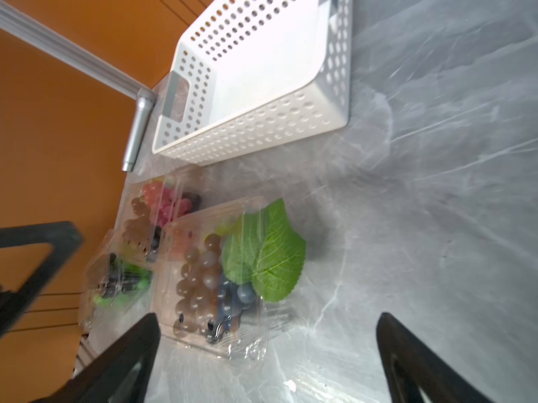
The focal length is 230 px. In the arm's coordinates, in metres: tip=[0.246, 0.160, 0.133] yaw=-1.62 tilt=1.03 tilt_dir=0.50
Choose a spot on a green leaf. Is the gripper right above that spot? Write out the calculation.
Green leaf: at (266, 252)
Where the gripper would land: (368, 308)
Error right in the image ≈ -0.060 m
Error up in the image ≈ 0.041 m
Image right, in the arm's axes = (cos(yaw), sin(yaw)) = (cos(-1.62), sin(-1.62)) = (-0.049, -0.999)
Image up, in the arm's axes = (-sin(yaw), cos(yaw)) = (0.999, -0.049)
Move = error right * image right + error up * image up = -0.060 * (-0.049, -0.999) + 0.041 * (0.999, -0.049) = (0.044, 0.058) m
Goal = tip + move = (0.246, 0.160) + (0.044, 0.058) = (0.290, 0.218) m
Distance to move = sqrt(0.044^2 + 0.058^2) = 0.073 m
Lined up (within 0.02 m)? 0.073 >= 0.02, so no
